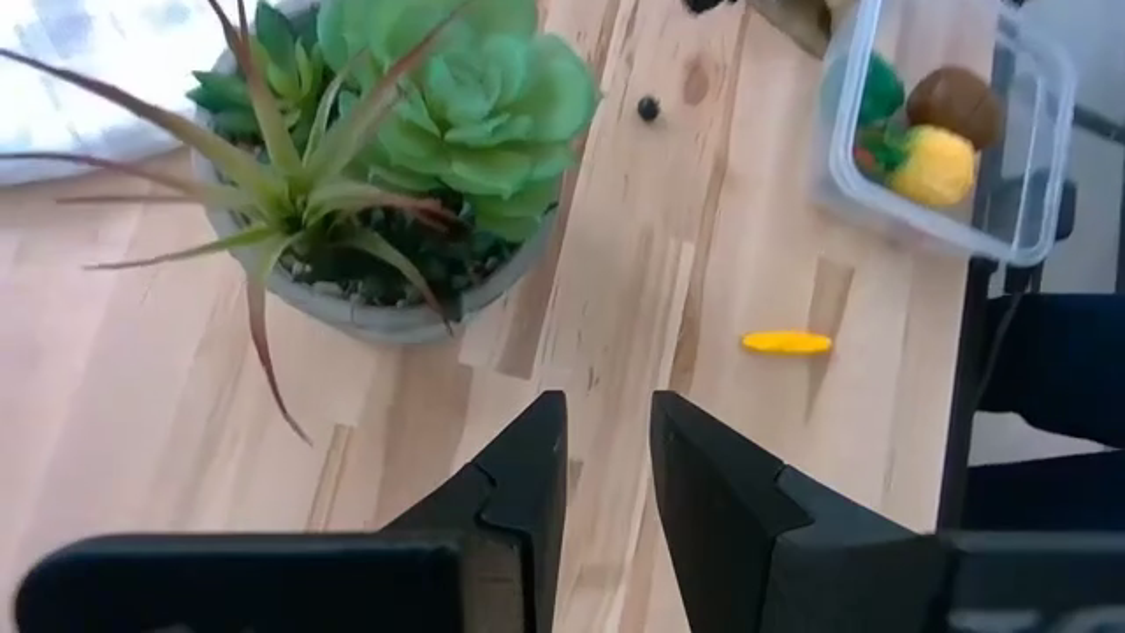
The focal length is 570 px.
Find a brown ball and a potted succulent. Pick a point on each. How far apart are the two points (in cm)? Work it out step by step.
Brown ball: at (955, 104), depth ≈ 39.3 cm
Potted succulent: at (396, 111), depth ≈ 17.2 cm
Gap across the image ≈ 33.4 cm
Depth gap = 39.3 - 17.2 = 22.1 cm
Total distance = √(gap across the image² + depth gap²) = √(33.4² + 22.1²) = 40.0 cm
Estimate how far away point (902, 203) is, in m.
0.344
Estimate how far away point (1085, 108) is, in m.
1.775
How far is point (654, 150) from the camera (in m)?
0.375
